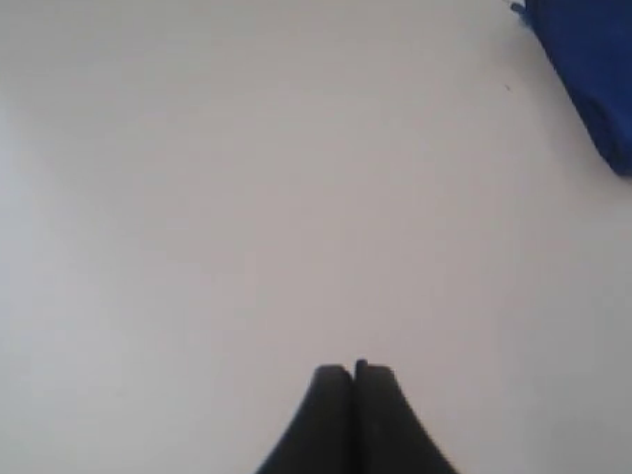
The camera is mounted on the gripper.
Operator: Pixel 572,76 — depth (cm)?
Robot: Depth: 38.7cm.
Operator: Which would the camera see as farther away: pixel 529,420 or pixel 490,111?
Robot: Pixel 490,111 sits farther back.
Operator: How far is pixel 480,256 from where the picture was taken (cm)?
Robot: Estimated at 32.6cm.
